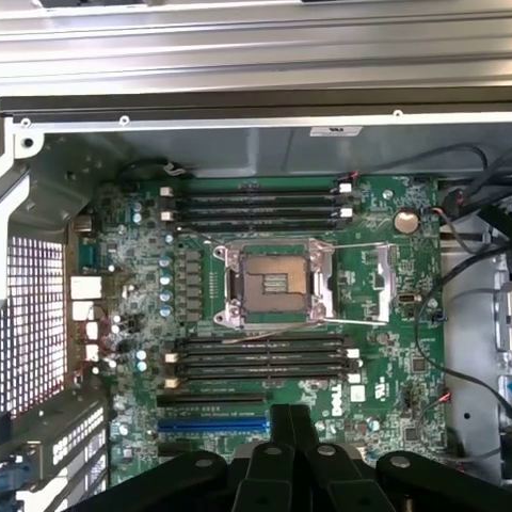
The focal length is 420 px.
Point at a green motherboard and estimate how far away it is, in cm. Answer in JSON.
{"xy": [255, 293], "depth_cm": 35.4}
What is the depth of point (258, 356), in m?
0.353
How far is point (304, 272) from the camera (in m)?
0.354
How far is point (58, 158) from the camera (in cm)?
25.1
